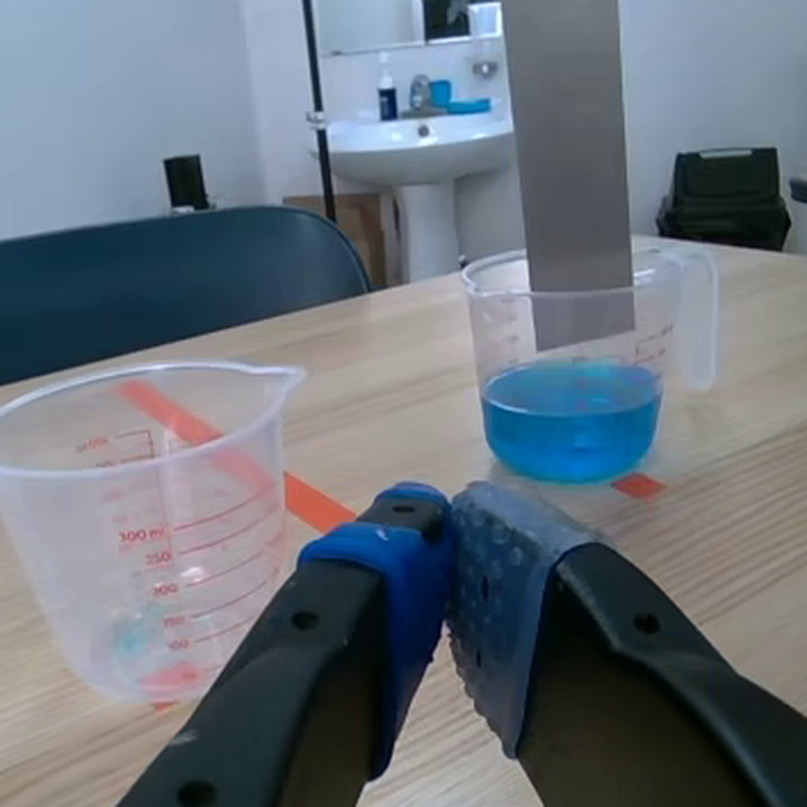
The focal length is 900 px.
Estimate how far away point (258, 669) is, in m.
0.082
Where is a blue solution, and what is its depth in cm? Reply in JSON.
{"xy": [566, 420], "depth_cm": 37.2}
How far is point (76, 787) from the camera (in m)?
0.250
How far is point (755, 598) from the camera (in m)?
0.305
